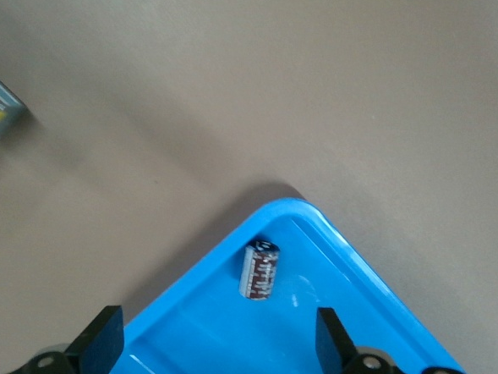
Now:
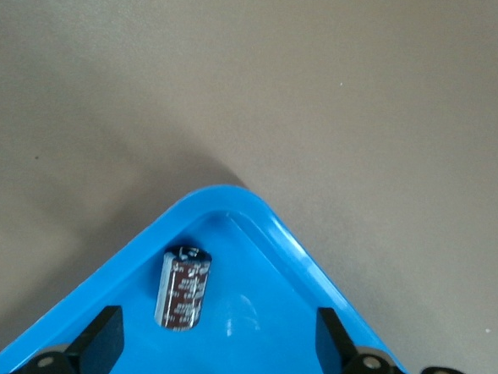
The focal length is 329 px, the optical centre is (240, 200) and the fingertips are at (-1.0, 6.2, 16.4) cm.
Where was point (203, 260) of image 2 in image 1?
[274, 250]
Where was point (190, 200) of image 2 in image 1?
[263, 210]
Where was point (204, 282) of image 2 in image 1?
[275, 266]
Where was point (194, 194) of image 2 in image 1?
[266, 206]
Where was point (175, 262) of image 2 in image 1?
[254, 252]
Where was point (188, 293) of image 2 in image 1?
[264, 273]
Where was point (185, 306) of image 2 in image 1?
[262, 283]
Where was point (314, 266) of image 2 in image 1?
[355, 254]
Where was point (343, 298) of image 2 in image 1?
[380, 279]
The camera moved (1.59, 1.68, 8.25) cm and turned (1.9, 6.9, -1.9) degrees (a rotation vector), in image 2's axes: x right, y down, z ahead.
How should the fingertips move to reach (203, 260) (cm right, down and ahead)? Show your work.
Same point in image 1: (274, 250)
Lens distortion: small
Without the rotation = (274, 250) rotated by (-1.9, -6.9, 1.9) degrees = (232, 261)
Shift in x = 232 - 203 = 29 px
Pixels from centre = 232 - 240 = -8 px
Depth = (focal length * move right - pixels from centre * move ahead) / shift = (329 * 1.59 - (-8) * 8.25) / 29 = (523.11 - (-66)) / 29 = 589.11 / 29 = 20.3 cm
Right of the camera = (x - centre x) * depth / focal length = (203 - 240) * 20.3 / 329 = -2.3 cm
Down from the camera = (y - centre y) * depth / focal length = (260 - 200) * 20.3 / 329 = 3.7 cm
Offset = (right, down, depth) - fingertips = (-2.3, 3.7, 20.3) - (-1.0, 6.2, 16.4) = (-1.3, -2.5, 3.9) cm
Between the fingers? no
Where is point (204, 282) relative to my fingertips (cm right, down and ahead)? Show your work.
Same point in image 1: (275, 266)
Lens distortion: small
Without the rotation = (275, 266) rotated by (-1.9, -6.9, 1.9) degrees = (233, 278)
Shift in x = 233 - 204 = 29 px
Pixels from centre = 233 - 240 = -7 px
Depth = (focal length * move right - pixels from centre * move ahead) / shift = (329 * 1.59 - (-7) * 8.25) / 29 = (523.11 - (-57.75)) / 29 = 580.86 / 29 = 20.0 cm
Right of the camera = (x - centre x) * depth / focal length = (204 - 240) * 20.0 / 329 = -2.2 cm
Down from the camera = (y - centre y) * depth / focal length = (282 - 200) * 20.0 / 329 = 5.0 cm
Offset = (right, down, depth) - fingertips = (-2.2, 5.0, 20.0) - (-1.0, 6.2, 16.4) = (-1.2, -1.2, 3.6) cm
Between the fingers? no
